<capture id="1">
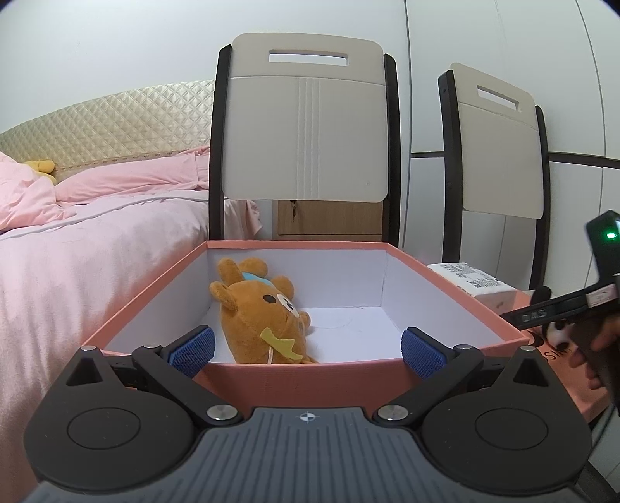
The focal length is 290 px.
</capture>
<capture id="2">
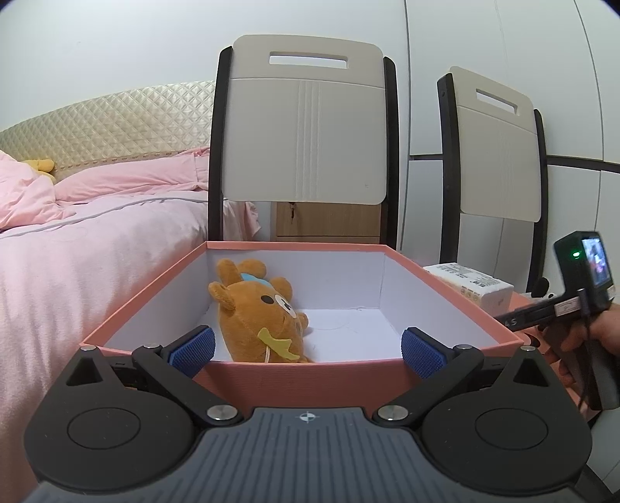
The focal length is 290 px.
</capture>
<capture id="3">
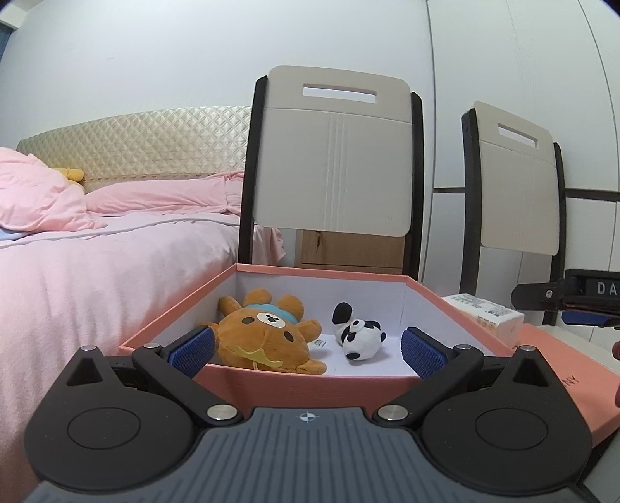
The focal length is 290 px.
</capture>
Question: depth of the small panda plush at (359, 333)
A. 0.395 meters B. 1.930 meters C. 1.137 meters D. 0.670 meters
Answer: A.

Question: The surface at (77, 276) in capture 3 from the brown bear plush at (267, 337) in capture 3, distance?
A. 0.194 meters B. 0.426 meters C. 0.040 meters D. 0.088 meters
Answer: A.

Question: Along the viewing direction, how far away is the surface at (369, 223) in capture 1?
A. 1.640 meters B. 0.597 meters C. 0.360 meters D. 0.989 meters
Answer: D.

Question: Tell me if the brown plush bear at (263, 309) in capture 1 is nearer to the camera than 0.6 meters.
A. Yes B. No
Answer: A.

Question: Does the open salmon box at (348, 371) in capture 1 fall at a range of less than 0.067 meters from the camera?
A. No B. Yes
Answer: A.

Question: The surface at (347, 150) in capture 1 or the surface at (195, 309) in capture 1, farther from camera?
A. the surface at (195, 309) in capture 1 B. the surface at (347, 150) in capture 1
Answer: B.

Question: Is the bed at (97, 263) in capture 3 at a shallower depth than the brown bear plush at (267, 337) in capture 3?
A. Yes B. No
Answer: A.

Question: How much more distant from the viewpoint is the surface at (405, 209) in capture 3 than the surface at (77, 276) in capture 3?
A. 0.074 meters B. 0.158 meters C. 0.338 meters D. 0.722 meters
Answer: C.

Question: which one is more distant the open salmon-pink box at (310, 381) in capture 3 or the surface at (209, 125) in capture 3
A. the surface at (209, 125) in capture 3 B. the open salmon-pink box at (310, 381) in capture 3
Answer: A.

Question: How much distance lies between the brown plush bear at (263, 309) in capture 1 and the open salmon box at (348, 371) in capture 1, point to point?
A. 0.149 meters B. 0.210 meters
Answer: A.

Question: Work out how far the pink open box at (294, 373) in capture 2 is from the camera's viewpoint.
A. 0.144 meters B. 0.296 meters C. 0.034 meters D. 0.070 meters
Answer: A.

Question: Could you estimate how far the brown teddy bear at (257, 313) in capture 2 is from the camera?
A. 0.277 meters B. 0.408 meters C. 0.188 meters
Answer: A.

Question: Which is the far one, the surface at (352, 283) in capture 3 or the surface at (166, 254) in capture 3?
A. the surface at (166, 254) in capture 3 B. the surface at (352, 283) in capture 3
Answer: B.

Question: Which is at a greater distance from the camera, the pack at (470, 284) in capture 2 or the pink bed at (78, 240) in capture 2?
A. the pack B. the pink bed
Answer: A.

